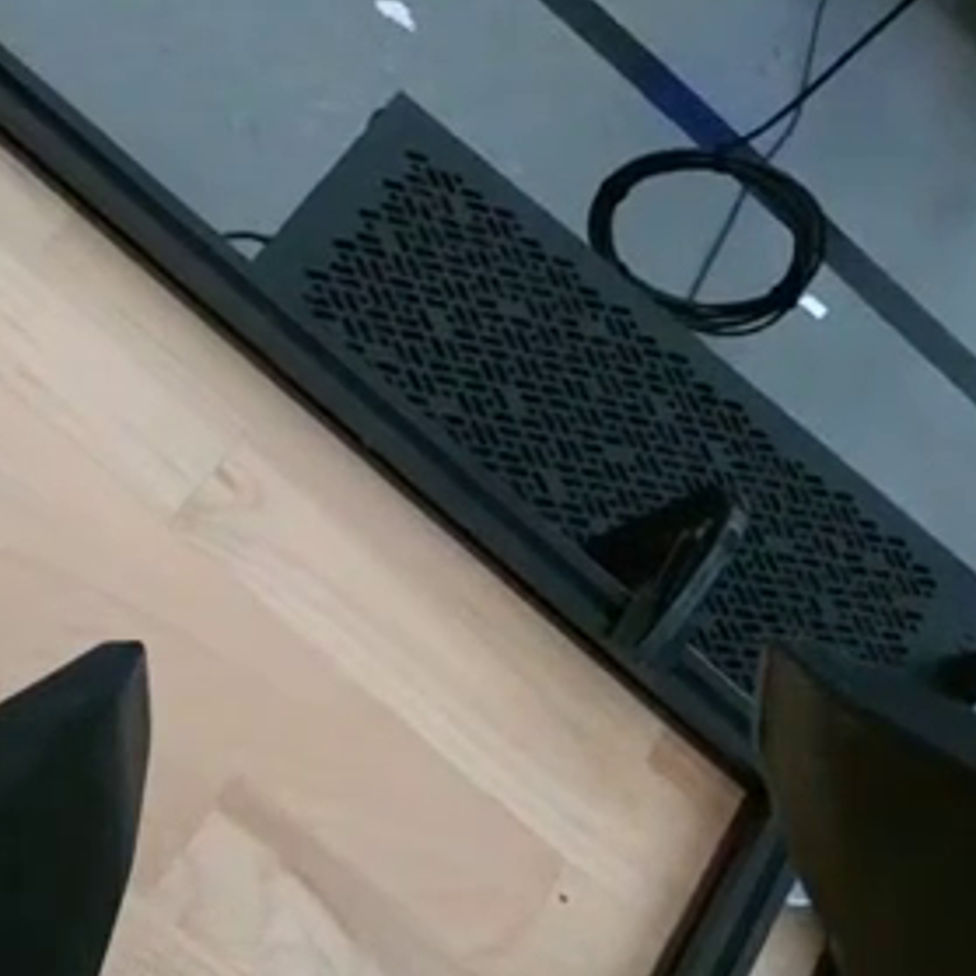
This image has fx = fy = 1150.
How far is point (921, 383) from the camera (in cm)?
162.7
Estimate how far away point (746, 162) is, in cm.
131.5
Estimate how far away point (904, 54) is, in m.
1.795
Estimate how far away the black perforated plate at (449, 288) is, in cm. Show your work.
True size ≈ 51.8 cm
Edges: (320, 188), (889, 664)
Size in the image = √((889 - 320)² + (664 - 188)²) = 742 px
Distance from the camera = focal length × true size / size in the image = 1150 × 51.8 / 742 = 80.3 cm
